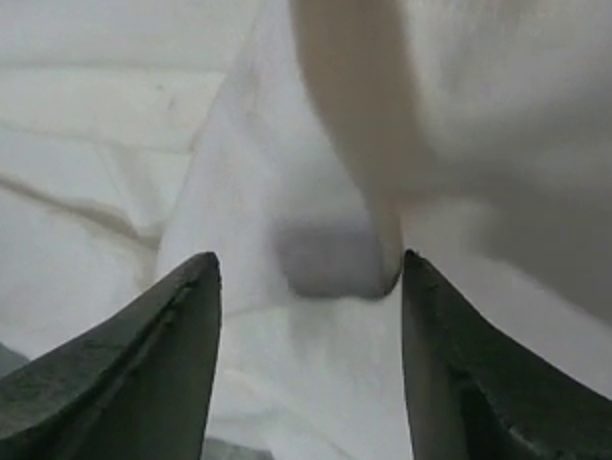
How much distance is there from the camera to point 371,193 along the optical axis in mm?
144

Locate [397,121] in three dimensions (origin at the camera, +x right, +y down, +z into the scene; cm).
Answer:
(1.7, -2.1, 14.9)

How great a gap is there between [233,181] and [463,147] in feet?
0.150

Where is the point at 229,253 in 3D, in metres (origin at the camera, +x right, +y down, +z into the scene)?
(-0.016, 0.005, 0.165)

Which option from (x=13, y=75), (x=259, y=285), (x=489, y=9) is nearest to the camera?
(x=489, y=9)

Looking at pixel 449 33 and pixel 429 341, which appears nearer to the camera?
pixel 429 341

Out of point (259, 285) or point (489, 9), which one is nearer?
point (489, 9)

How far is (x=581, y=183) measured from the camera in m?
0.147

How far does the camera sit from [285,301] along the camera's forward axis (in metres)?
0.164

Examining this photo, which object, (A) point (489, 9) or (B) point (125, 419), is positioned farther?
(A) point (489, 9)

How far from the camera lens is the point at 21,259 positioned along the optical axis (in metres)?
0.320

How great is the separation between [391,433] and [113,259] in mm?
128

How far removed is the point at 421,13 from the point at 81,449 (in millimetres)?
99

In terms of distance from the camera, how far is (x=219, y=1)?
18.1cm

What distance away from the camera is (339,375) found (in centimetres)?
17.8

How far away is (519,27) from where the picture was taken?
13.6cm

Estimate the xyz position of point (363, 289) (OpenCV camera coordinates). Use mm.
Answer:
(11, 11, 152)

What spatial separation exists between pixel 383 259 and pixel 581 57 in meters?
0.050

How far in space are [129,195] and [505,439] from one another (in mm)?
193

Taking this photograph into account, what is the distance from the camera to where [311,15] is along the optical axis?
0.434 ft

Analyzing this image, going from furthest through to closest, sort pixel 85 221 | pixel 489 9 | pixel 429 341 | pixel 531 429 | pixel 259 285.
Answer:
pixel 85 221, pixel 259 285, pixel 489 9, pixel 429 341, pixel 531 429

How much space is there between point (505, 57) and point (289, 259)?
56mm

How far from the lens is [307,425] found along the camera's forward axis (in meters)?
0.202
